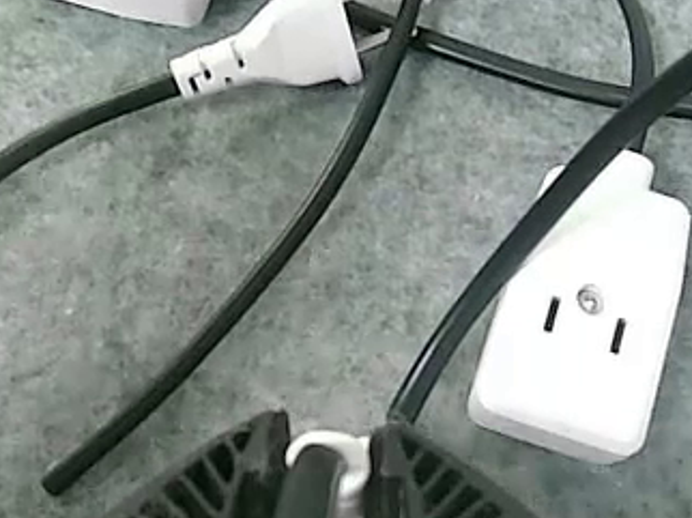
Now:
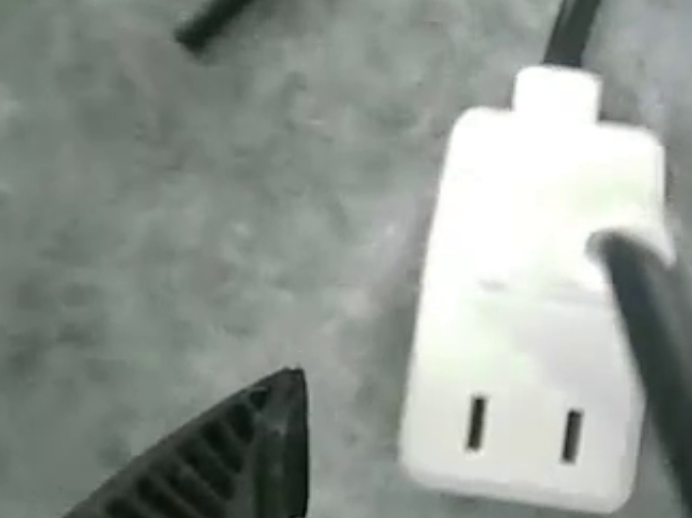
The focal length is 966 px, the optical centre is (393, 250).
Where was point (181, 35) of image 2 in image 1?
[47, 483]
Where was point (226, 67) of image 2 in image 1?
[81, 506]
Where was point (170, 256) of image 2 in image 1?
out of view
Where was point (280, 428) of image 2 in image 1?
on the gripper
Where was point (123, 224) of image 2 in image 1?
out of view
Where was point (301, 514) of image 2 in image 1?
on the gripper
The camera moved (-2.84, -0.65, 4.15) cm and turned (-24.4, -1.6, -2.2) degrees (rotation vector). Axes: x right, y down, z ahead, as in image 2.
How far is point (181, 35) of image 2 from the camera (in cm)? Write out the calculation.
Match in image 1: (47, 483)
Lens distortion: small
Corrected for the turn = (47, 483) rotated by (24.4, 1.6, 2.2) degrees = (79, 52)
Shift in x = 79 − 181 = -102 px
Pixels from centre = 79 − 393 = -314 px
Depth = (focal length × move right − pixels from centre × move ahead) ÷ shift = (966 × (-2.84) − (-314) × 4.15) ÷ (-102) = (-2743.44 − (-1303.1)) ÷ (-102) = -1440.34 ÷ (-102) = 14.1 cm
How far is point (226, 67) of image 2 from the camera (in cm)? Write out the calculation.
Match in image 1: (81, 506)
Lens distortion: small
Corrected for the turn = (81, 506) rotated by (24.4, 1.6, 2.2) degrees = (115, 76)
Shift in x = 115 − 226 = -111 px
Pixels from centre = 115 − 393 = -278 px
Depth = (focal length × move right − pixels from centre × move ahead) ÷ shift = (966 × (-2.84) − (-278) × 4.15) ÷ (-111) = (-2743.44 − (-1153.7)) ÷ (-111) = -1589.74 ÷ (-111) = 14.3 cm
